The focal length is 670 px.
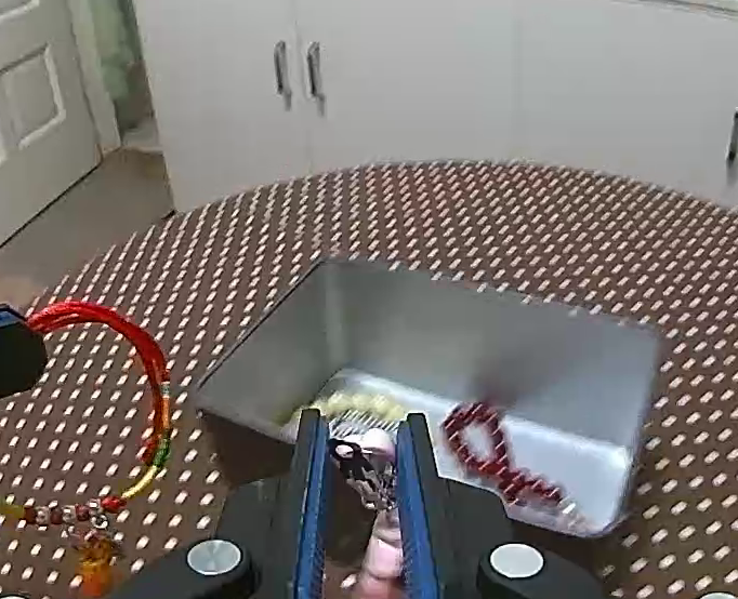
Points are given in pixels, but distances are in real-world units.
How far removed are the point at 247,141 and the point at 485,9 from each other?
0.549 meters

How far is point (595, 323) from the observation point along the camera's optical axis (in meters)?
0.232

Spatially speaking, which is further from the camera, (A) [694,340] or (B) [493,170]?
(B) [493,170]

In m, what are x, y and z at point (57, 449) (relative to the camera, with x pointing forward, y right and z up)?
(0.284, -0.145, -0.071)

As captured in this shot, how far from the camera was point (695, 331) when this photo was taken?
32.1 cm

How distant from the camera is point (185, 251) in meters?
0.415

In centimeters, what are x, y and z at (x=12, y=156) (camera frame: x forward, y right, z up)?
(183.9, -111.2, 43.7)

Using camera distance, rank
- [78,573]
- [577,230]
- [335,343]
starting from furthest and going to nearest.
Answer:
[577,230] → [335,343] → [78,573]

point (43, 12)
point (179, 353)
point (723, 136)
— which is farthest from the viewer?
point (43, 12)

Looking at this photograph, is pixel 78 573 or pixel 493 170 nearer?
pixel 78 573

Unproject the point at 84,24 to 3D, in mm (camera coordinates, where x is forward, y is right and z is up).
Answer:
(2013, -979, 939)

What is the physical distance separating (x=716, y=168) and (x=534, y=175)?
553 mm

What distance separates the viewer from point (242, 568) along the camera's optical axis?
0.253ft

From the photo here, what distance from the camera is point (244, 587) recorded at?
7.6cm

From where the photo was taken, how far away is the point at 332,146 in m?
1.164

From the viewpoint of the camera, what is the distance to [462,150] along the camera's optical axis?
104.7 centimetres

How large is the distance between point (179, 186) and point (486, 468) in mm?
1284

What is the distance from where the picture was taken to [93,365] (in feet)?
1.087

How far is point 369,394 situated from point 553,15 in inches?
29.55

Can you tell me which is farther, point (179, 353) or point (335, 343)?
point (179, 353)

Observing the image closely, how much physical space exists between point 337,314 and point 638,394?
0.426 feet

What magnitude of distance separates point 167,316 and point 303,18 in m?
0.828

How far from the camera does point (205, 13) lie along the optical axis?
44.06 inches
